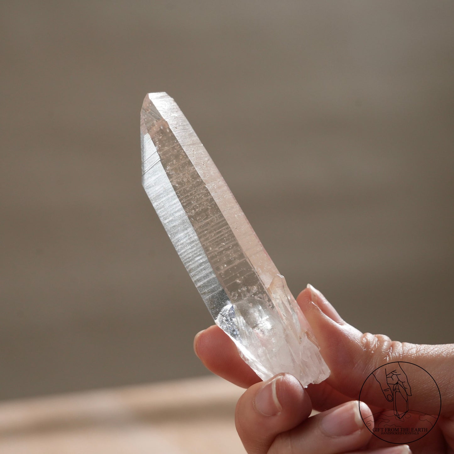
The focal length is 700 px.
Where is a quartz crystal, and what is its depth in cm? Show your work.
Position in the image: (222, 249)
Edge pixels: (142, 106), (303, 385)
Span in the image = sqrt((303 - 142)^2 + (385 - 106)^2) = 322 px
Real span ≈ 9.8 cm
Distance from the camera = focal length * real span / span in the image = 700 * 9.8 / 322 = 21.3 cm
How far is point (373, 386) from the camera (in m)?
0.222
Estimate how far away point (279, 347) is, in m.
0.210
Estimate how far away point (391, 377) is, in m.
0.220
